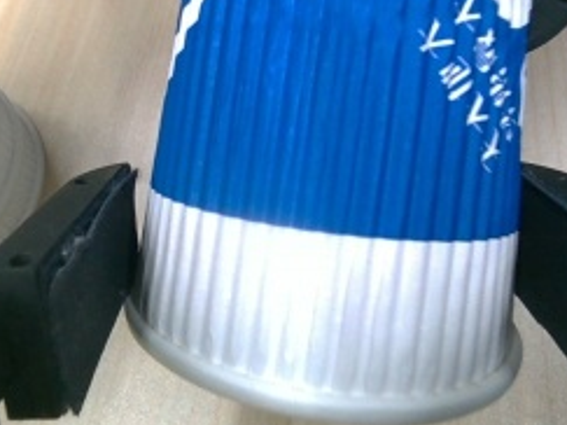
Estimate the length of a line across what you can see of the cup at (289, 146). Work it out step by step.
Actual span ≈ 5.2 cm
Edges: (157, 141), (518, 155)
Apparent span = √((518 - 157)² + (155 - 141)²) = 361 px
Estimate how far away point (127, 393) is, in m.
0.148
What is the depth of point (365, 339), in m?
0.068
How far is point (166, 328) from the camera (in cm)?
7.2
